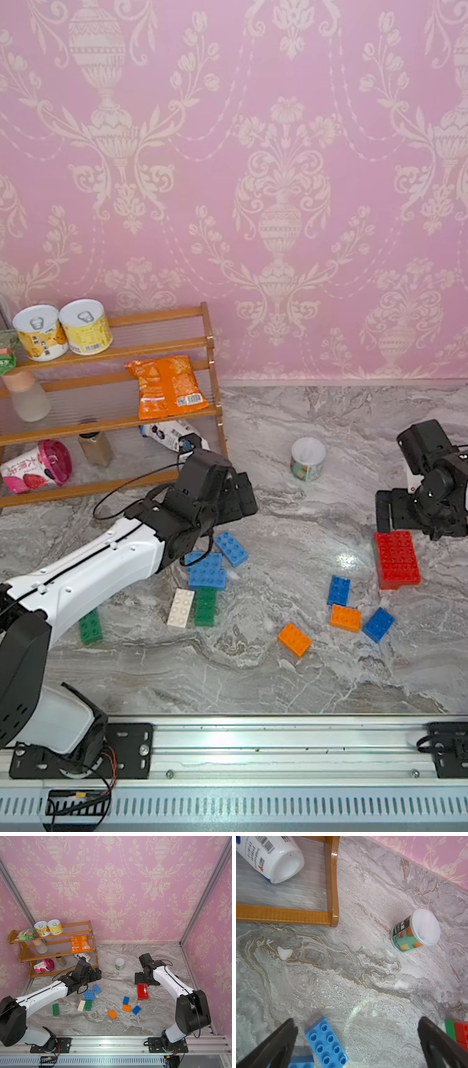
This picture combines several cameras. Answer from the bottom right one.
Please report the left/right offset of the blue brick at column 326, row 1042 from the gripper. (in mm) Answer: That's 42 millimeters to the left.
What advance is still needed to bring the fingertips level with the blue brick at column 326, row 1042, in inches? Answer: Around 1.6 inches forward.
